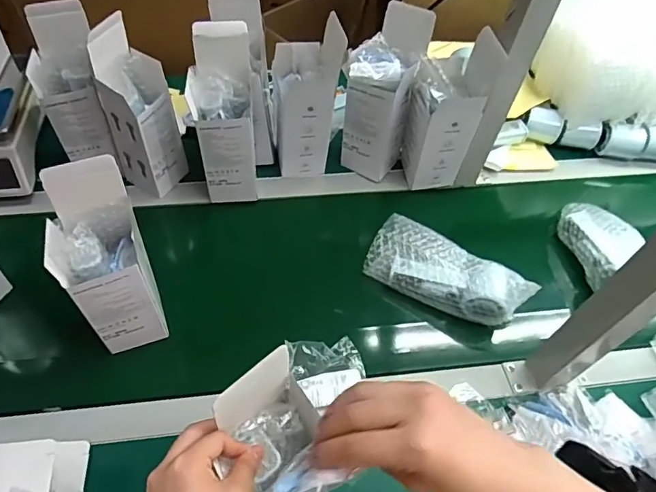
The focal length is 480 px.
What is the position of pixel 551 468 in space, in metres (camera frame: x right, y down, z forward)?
(0.131, 0.131, 0.291)

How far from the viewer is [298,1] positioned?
171.7 cm

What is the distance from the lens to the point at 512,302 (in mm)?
620

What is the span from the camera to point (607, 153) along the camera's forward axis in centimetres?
87.0

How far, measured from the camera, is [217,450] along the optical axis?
1.096 ft

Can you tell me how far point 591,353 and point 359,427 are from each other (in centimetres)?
44.9

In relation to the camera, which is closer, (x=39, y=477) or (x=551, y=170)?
(x=39, y=477)

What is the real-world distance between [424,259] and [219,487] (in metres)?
0.413

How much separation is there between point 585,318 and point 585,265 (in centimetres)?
20.8

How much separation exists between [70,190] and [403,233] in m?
0.414

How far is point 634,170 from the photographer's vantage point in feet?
2.924

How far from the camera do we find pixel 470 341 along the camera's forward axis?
0.687 m

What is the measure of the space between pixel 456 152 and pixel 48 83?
56.9 cm

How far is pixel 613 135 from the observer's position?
33.38 inches

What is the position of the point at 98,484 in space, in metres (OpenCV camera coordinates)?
(-0.247, 0.257, 0.502)

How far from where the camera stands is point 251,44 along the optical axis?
661mm

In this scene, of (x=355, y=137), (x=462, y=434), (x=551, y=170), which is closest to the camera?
(x=462, y=434)

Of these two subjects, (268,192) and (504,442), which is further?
(268,192)

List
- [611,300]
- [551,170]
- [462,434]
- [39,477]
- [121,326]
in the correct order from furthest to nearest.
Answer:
[551,170], [121,326], [611,300], [39,477], [462,434]

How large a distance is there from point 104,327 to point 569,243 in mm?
643

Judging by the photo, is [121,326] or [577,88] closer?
[121,326]

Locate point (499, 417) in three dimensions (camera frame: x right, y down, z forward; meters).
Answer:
(0.196, 0.198, 0.569)

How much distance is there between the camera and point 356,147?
0.760 meters
